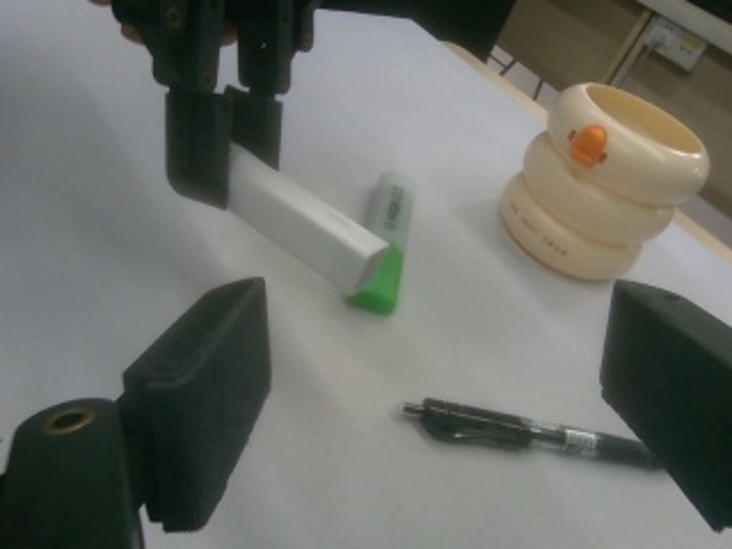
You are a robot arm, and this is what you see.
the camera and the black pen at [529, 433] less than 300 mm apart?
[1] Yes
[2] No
1
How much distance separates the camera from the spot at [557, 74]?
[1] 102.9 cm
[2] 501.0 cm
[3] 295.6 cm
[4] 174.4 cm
4
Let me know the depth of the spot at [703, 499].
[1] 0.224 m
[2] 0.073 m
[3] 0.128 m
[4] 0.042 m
2
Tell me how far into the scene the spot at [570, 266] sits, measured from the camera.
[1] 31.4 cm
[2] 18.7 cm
1
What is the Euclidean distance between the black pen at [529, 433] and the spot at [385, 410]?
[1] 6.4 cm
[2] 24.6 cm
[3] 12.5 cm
1
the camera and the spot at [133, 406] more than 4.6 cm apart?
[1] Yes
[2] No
1
